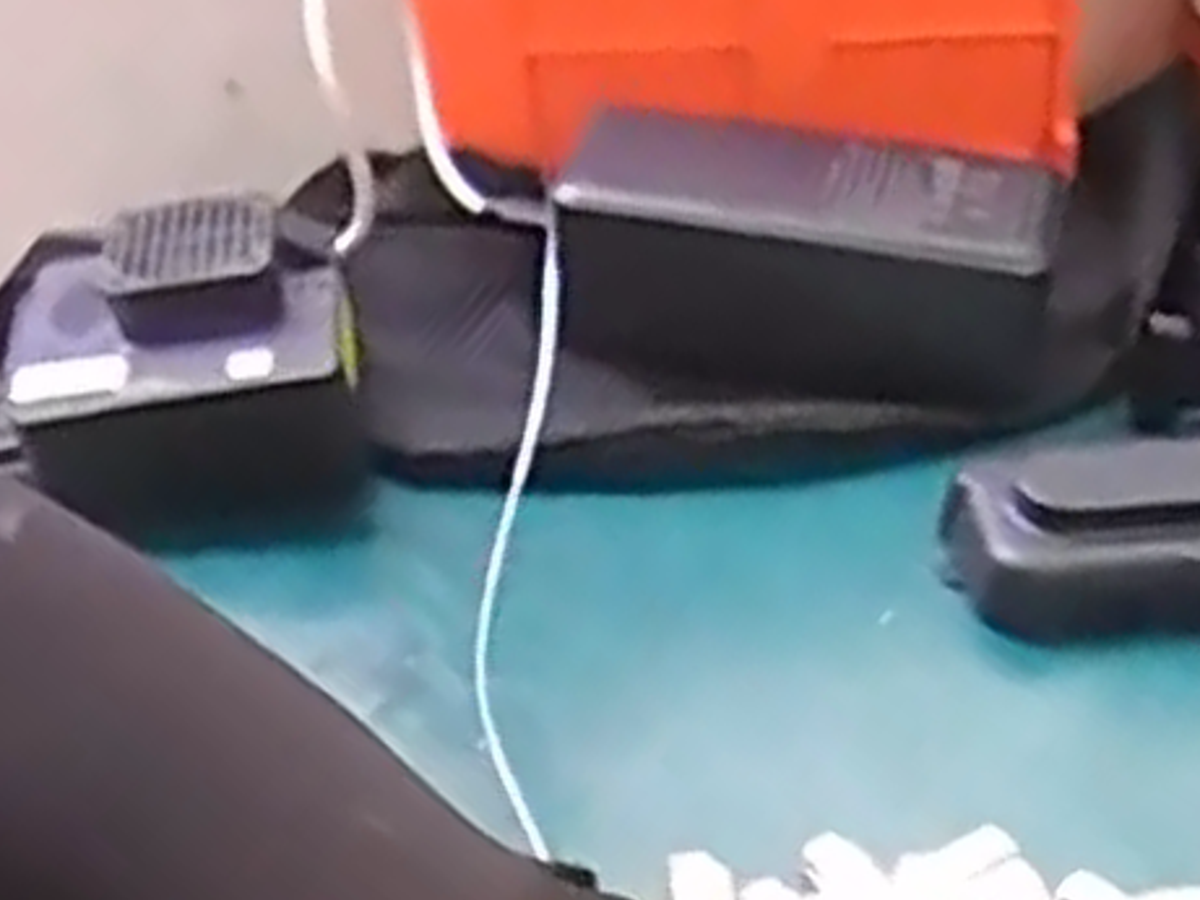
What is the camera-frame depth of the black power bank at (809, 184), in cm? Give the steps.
Opposite edges: (572, 155), (1058, 228)
Physical size across the view ≈ 12.9 cm
Apparent size = sqrt((1058 - 572)^2 + (228 - 155)^2) = 491 px
Focal length ≈ 1890 px
Distance = focal length * physical size / apparent size = 1890 * 12.9 / 491 = 49.7 cm
